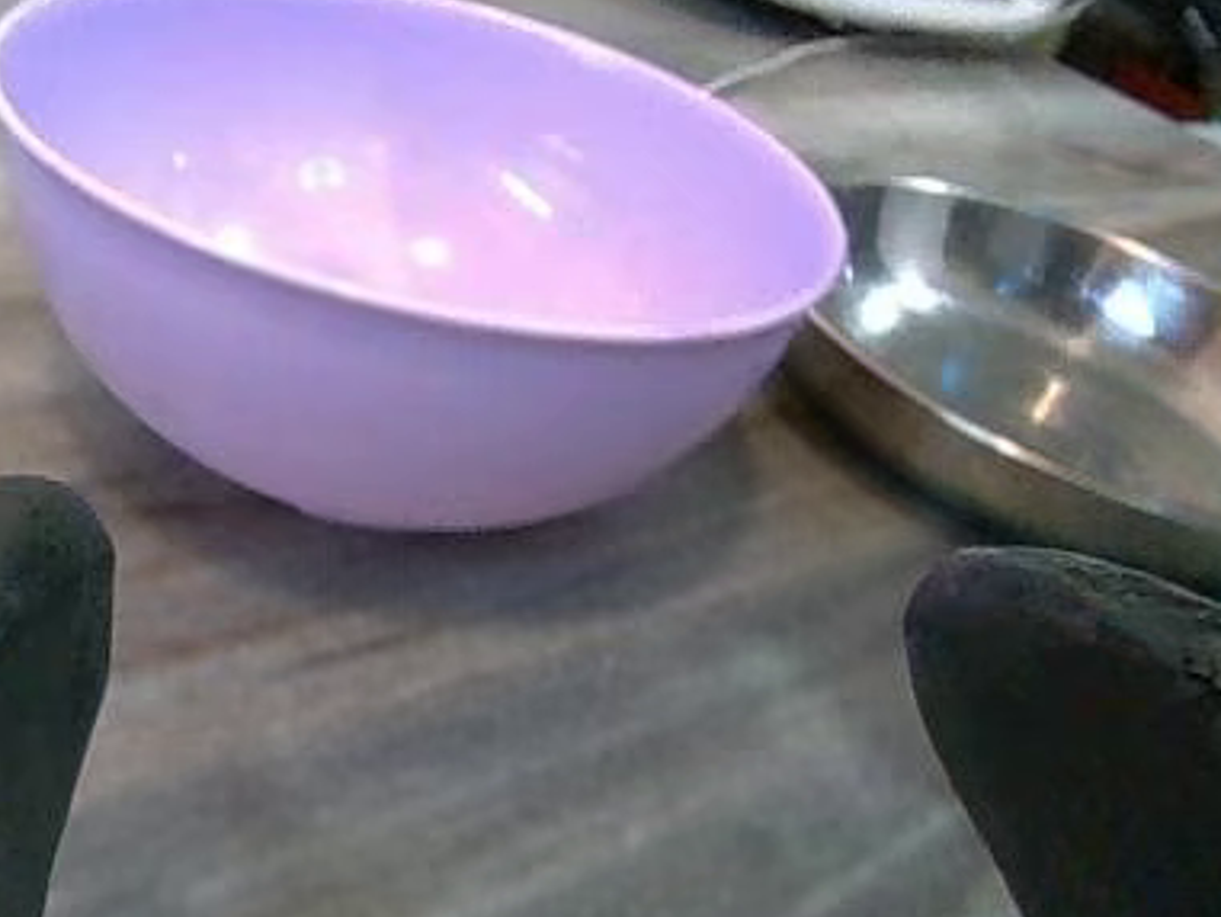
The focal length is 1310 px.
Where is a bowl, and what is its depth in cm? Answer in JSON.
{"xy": [434, 267], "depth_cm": 27.7}
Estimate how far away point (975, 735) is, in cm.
9.7
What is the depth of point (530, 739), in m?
0.189
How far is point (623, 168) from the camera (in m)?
0.276
